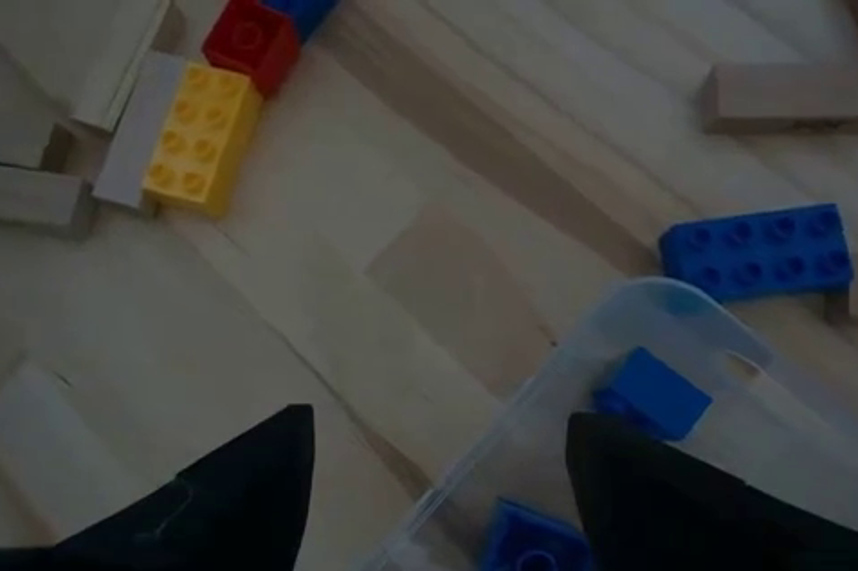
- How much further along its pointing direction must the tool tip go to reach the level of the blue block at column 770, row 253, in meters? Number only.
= 0.129
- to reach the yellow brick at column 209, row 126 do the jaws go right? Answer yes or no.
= No
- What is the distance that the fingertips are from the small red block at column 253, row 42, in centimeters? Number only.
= 22.7
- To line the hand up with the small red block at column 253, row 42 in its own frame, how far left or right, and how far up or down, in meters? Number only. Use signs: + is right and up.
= (-0.074, +0.084)
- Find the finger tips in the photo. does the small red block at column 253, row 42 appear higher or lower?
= Higher
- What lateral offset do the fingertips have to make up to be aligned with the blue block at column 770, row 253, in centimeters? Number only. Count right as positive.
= +13.8
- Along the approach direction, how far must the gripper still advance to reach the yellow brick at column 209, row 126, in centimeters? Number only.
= 18.0
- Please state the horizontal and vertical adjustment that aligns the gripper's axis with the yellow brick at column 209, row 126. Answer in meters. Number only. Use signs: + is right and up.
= (-0.092, +0.048)
